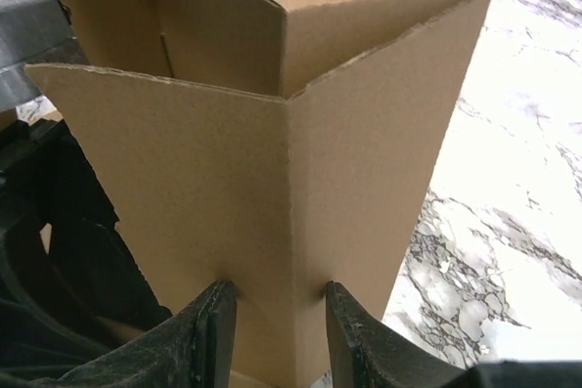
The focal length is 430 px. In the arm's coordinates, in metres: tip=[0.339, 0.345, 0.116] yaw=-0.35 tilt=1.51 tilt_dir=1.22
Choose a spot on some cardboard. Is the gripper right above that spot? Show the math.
Cardboard: pixel (264, 185)
Where the gripper would land: (279, 290)
Offset right in the picture ≈ -0.001 m
Offset up in the picture ≈ -0.005 m, after correcting for the viewing angle (in raw pixels, the point is above the landing spot)
Picture right, in the arm's axes = (cos(yaw), sin(yaw)) = (cos(-0.35), sin(-0.35)) = (0.939, -0.343)
Picture up, in the arm's axes = (-sin(yaw), cos(yaw)) = (0.343, 0.939)
Move = offset right · picture right + offset up · picture up = -0.001 · (0.939, -0.343) + (-0.005) · (0.343, 0.939) = (-0.003, -0.004) m
Target = tip + move = (0.339, 0.345) + (-0.003, -0.004) = (0.336, 0.341) m
Distance to move = √((-0.003)² + (-0.004)²) = 0.005 m
Lined up (within 0.02 m)? 0.005 < 0.02, so yes
